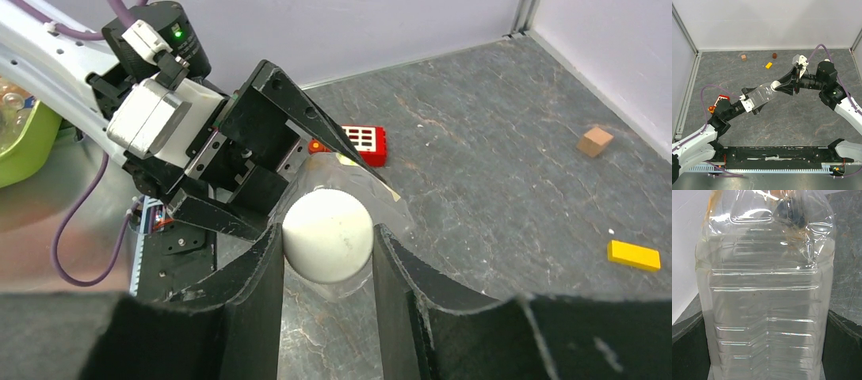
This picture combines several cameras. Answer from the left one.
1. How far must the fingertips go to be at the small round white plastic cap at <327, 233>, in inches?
From the end effector fingertips to the small round white plastic cap at <327, 233> it is 0.6 in.
